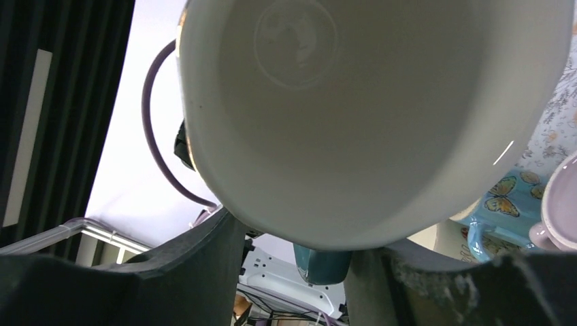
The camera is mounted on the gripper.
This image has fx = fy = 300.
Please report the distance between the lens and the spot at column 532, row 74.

6.7 cm

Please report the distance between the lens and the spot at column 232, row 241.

10.9 cm

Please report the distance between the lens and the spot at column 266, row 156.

8.4 cm

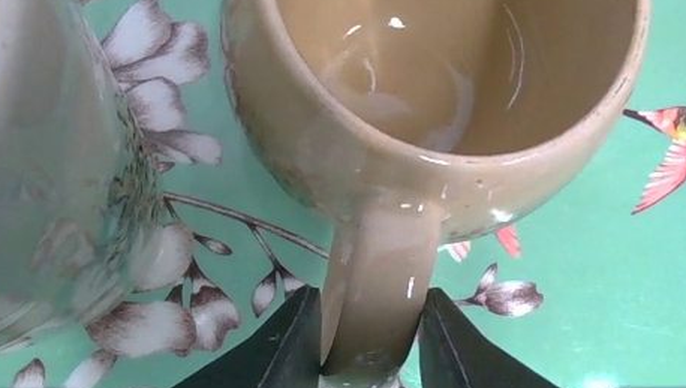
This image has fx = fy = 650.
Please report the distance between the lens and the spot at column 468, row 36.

16.8 cm

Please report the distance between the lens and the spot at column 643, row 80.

22.9 cm

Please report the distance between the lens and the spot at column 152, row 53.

21.4 cm

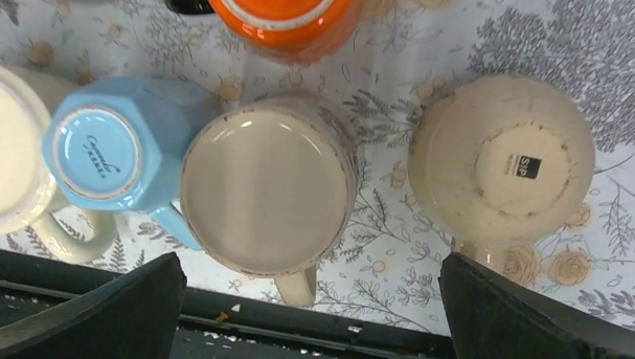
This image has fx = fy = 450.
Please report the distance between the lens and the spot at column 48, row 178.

25.3 cm

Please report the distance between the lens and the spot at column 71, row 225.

34.5 cm

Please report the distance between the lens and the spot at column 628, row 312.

32.9 cm

